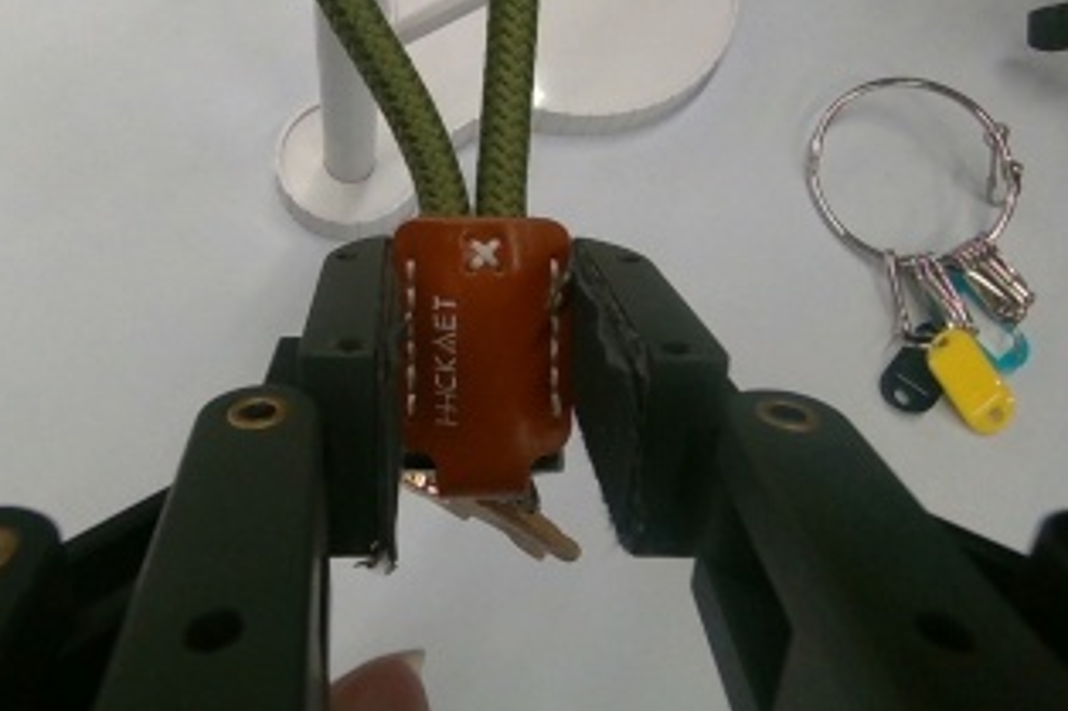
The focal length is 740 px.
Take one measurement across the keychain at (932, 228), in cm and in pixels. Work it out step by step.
Physical size ≈ 16.8 cm
Endpoints: (880, 79), (1004, 428)
Size in the image = √((1004 − 880)² + (428 − 79)²) = 370 px
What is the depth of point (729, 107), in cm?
33.6
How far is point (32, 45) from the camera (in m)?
0.31
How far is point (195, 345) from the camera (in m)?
0.28
